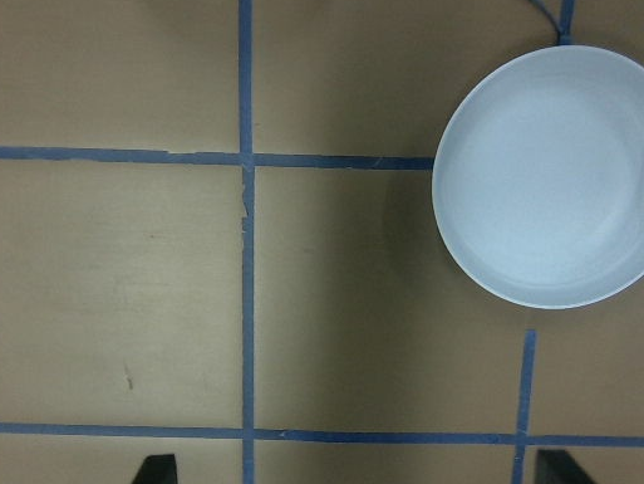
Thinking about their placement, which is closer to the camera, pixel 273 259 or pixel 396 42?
pixel 396 42

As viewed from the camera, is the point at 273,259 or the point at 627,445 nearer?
the point at 273,259

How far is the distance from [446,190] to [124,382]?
320 mm

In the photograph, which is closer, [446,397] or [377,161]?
[377,161]

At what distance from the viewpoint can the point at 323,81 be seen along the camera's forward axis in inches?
18.15

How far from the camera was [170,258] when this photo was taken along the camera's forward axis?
1.590 ft

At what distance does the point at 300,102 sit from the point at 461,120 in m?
0.13

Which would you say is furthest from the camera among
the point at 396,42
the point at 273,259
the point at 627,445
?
the point at 627,445

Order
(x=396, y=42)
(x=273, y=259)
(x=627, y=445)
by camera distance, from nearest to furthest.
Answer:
(x=396, y=42) < (x=273, y=259) < (x=627, y=445)

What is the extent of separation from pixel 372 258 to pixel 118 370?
0.24 metres

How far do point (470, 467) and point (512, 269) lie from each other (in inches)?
7.28

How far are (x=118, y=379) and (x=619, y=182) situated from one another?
0.45 metres

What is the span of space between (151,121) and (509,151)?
288 millimetres

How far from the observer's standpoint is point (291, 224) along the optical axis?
48.1cm

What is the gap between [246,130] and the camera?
46.7cm

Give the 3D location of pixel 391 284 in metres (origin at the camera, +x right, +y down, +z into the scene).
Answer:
(0.058, 0.036, 0.492)

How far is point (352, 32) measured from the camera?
0.45 meters

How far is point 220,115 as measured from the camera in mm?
464

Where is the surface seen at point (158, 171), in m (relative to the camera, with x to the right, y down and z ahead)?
(-0.133, -0.057, 0.472)

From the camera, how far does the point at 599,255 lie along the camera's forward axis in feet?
1.59

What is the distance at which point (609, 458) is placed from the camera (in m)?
0.52

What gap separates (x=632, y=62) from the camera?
43.6 cm

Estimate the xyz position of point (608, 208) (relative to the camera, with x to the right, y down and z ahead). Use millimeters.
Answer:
(235, -28, 482)
